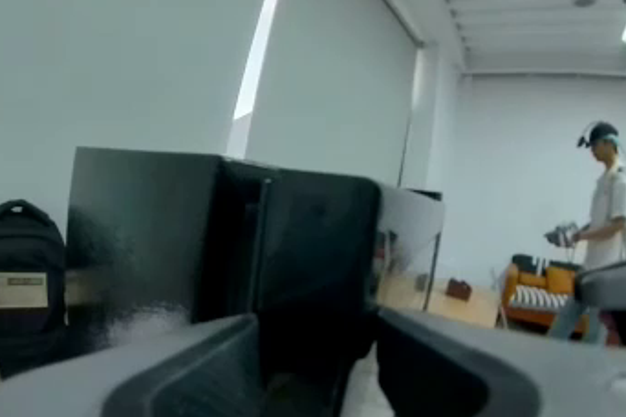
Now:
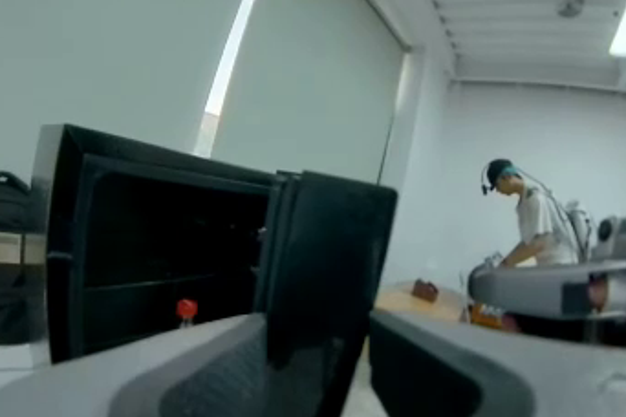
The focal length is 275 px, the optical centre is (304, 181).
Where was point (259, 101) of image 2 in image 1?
[286, 105]
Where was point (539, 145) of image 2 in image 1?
[550, 133]
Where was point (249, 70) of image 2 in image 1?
[276, 73]
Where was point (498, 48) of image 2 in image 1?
[508, 39]
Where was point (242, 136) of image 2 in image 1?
[273, 140]
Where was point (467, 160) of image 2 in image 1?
[483, 152]
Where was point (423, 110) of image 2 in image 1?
[439, 106]
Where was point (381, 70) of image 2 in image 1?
[397, 67]
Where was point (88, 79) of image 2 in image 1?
[108, 89]
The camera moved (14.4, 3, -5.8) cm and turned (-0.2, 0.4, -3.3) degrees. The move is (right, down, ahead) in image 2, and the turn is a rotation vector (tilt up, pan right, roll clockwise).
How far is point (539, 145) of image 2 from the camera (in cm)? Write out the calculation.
In image 1: (550, 133)
Lens distortion: too large to triangulate
Estimated depth ≈ 228.2 cm
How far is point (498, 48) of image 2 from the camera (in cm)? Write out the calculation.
In image 1: (508, 39)
Lens distortion: too large to triangulate
Estimated depth ≈ 221.9 cm
